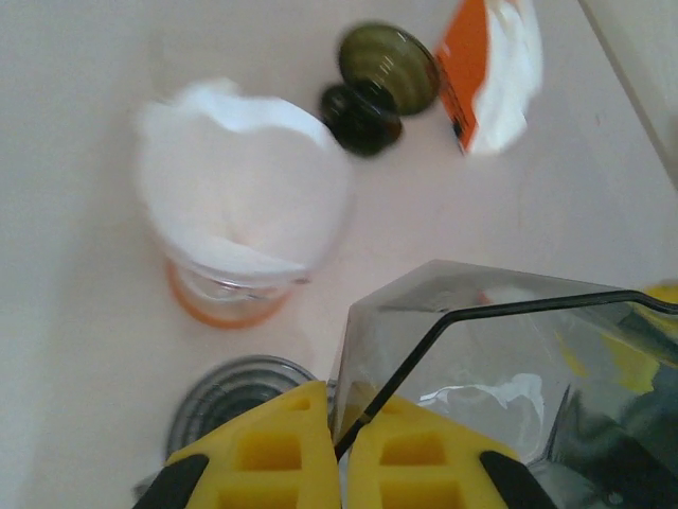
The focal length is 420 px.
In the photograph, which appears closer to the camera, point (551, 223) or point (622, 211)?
point (551, 223)

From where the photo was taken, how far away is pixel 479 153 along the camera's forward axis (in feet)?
1.626

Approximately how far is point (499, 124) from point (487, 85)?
0.182 feet

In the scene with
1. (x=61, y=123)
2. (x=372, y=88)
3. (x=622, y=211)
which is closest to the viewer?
(x=61, y=123)

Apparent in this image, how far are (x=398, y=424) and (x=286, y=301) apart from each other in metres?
0.300

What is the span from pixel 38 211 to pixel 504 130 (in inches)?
18.15

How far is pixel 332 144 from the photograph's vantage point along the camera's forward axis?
224mm

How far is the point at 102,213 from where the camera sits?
339 millimetres

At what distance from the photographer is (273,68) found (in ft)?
1.438

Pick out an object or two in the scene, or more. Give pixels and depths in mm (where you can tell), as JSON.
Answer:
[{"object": "clear jug", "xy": [498, 350]}, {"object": "coffee filter", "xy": [249, 202], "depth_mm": 198}, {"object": "clear glass stand", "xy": [228, 302]}]

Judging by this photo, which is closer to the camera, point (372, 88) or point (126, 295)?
point (126, 295)

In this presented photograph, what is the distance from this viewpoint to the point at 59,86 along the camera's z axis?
359 mm

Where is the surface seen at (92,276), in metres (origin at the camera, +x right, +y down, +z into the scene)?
(-0.192, 0.017, 0.322)

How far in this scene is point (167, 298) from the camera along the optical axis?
0.336 meters

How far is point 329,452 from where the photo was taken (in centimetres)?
6.4

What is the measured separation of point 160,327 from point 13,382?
3.93 inches

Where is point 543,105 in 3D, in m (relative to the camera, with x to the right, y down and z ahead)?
(0.280, -0.203, 0.565)

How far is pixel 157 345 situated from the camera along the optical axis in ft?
1.059
